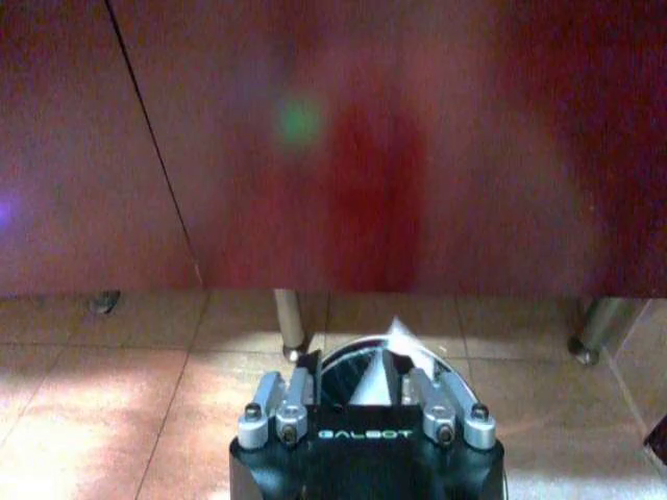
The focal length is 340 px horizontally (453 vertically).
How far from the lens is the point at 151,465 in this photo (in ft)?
2.02

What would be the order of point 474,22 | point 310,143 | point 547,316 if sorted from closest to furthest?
point 474,22, point 310,143, point 547,316

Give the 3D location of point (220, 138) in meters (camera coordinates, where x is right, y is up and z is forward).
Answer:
(-0.150, 0.117, 0.438)

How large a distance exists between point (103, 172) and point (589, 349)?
2.872 feet

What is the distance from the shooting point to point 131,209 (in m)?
0.51

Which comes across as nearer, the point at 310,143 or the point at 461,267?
the point at 310,143

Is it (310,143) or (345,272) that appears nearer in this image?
(310,143)

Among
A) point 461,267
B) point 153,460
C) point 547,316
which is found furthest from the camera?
point 547,316

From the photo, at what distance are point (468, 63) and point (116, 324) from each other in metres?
0.86

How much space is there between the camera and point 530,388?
0.65m

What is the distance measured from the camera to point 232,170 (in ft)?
1.51

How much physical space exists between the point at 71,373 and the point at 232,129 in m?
0.64

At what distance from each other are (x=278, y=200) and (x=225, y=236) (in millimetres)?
105

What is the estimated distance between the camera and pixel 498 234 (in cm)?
48.0

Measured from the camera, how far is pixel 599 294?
0.52 m

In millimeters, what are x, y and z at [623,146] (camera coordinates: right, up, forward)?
(343, 100, 401)

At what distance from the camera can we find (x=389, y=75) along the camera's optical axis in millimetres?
382

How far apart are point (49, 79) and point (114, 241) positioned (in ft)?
0.63

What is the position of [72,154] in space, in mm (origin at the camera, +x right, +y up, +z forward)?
(-368, 108, 468)

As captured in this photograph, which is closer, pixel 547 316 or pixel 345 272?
pixel 345 272

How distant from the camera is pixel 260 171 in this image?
18.06 inches

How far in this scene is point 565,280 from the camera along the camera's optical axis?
1.686ft

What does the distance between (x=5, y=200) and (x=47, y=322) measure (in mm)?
426
